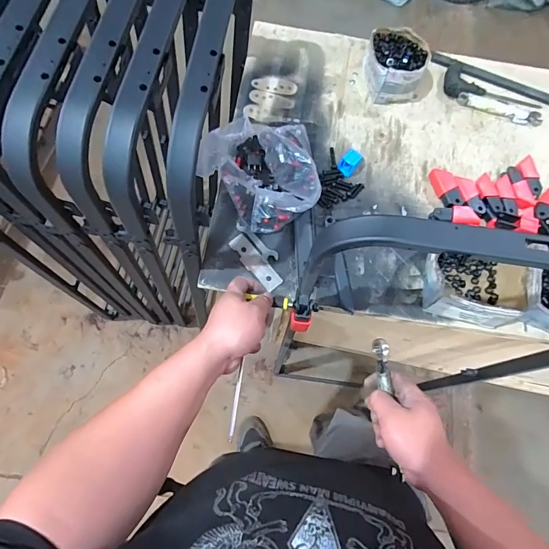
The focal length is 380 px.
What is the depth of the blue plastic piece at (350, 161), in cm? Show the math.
Edges: (358, 151), (341, 174)
Actual size ≈ 5.4 cm
Size in pixels = √((358 - 341)² + (174 - 151)²) = 29 px
Depth = focal length × actual size / size in pixels = 380 × 5.4 / 29 = 70.8 cm
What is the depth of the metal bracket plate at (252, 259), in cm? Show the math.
Edges: (234, 237), (278, 286)
Actual size ≈ 11.7 cm
Size in pixels = √((278 - 234)² + (286 - 237)²) = 66 px
Depth = focal length × actual size / size in pixels = 380 × 11.7 / 66 = 67.4 cm
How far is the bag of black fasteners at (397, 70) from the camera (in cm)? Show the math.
Edges: (397, 27), (397, 103)
Actual size ≈ 15.4 cm
Size in pixels = 103 - 27 = 76 px
Depth = focal length × actual size / size in pixels = 380 × 15.4 / 76 = 77.0 cm
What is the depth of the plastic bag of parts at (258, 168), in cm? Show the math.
Edges: (197, 174), (318, 175)
Actual size ≈ 21.8 cm
Size in pixels = √((318 - 197)² + (175 - 174)²) = 121 px
Depth = focal length × actual size / size in pixels = 380 × 21.8 / 121 = 68.5 cm
